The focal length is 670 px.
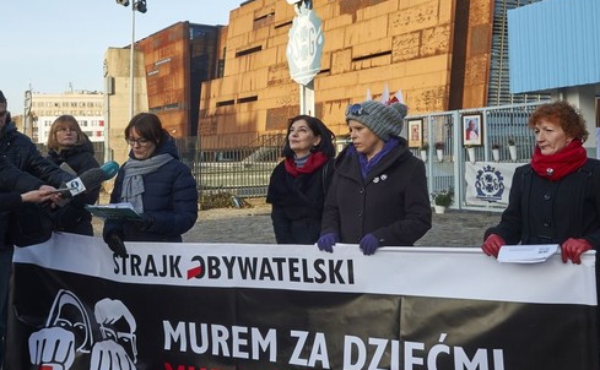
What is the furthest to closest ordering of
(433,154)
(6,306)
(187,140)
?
1. (187,140)
2. (433,154)
3. (6,306)

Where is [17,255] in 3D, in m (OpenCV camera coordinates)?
(-1.87, 0.47, 4.60)

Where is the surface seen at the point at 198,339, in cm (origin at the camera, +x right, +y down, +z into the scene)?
(-56, 85, 375)

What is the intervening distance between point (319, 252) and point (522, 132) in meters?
12.0

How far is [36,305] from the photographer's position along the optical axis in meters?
4.44

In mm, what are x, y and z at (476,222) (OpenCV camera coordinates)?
(3829, 809, 14446)

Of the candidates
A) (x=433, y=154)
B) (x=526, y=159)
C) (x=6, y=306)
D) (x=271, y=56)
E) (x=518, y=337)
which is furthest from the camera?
(x=271, y=56)

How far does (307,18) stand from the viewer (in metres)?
16.4

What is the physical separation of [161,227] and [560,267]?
2.41 m

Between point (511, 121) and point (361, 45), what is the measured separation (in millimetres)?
31912

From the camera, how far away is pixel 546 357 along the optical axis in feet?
9.12

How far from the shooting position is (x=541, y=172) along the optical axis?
3.22 m

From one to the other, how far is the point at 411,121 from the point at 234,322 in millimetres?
14707

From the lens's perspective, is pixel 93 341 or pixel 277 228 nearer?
pixel 93 341

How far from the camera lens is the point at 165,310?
3884 millimetres

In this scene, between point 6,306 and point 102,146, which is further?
point 102,146

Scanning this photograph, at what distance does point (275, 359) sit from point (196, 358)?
1.69ft

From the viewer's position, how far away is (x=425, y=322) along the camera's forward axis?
308 centimetres

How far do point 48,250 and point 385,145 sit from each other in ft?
7.52

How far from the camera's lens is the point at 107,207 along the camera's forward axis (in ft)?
12.2

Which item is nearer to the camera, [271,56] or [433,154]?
[433,154]

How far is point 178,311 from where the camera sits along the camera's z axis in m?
3.84

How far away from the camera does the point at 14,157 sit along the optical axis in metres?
4.38
